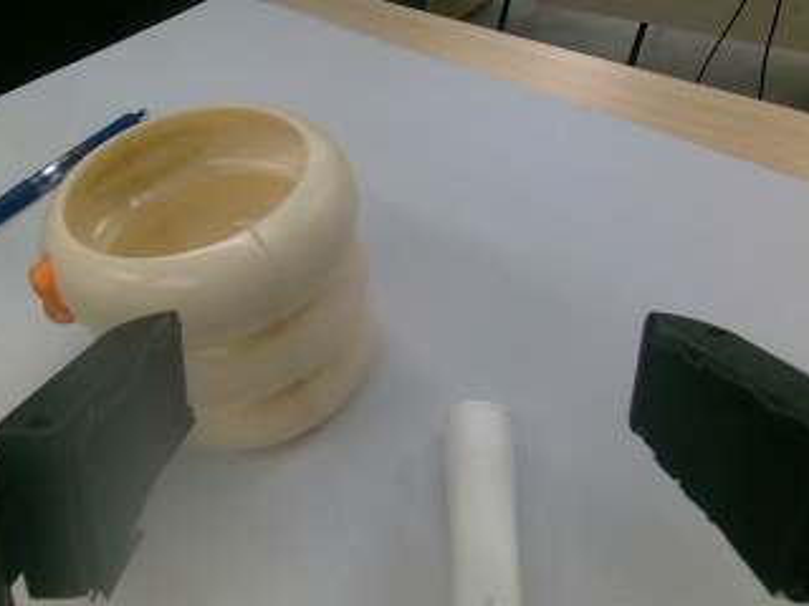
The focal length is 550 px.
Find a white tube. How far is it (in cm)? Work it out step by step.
Position in the image: (481, 503)
Opposite edges: (449, 505), (517, 502)
Size in pixels = √((517 - 449)² + (505 - 502)²) = 68 px
Physical size ≈ 2.1 cm
Depth = focal length × physical size / size in pixels = 550 × 2.1 / 68 = 17.0 cm
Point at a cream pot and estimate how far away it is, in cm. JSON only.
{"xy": [213, 271], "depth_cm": 14.5}
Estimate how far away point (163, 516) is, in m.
0.201
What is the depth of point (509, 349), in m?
0.231
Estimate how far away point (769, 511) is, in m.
0.070
